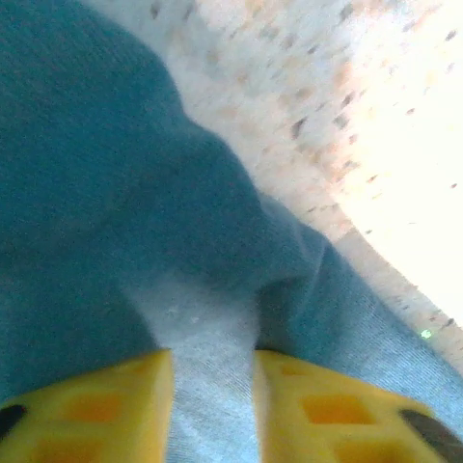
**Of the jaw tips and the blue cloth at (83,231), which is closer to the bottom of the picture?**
The jaw tips

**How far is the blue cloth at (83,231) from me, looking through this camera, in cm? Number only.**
7.2

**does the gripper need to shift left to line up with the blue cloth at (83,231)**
Yes

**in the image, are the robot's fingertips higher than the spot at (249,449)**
Yes

